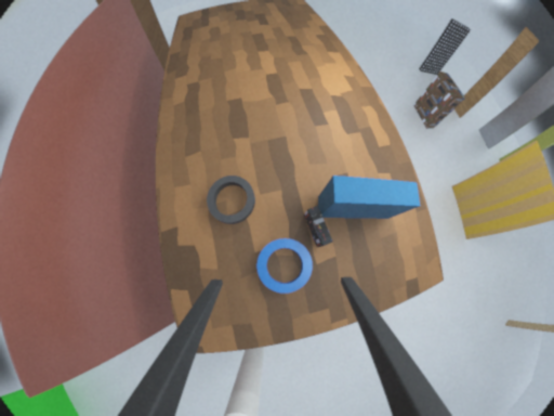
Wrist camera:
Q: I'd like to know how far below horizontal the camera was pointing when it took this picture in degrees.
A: 77
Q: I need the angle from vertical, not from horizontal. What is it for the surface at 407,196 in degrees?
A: 90
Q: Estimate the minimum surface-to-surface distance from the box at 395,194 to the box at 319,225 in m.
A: 0.008
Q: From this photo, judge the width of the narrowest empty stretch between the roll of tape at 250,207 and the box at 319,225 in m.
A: 0.112
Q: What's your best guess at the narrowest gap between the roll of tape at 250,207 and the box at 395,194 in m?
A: 0.144
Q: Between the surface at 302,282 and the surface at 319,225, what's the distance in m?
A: 0.123
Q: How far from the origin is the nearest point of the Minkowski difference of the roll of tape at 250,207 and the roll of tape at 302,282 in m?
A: 0.076
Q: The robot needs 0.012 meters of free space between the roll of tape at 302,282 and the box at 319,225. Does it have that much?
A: Yes
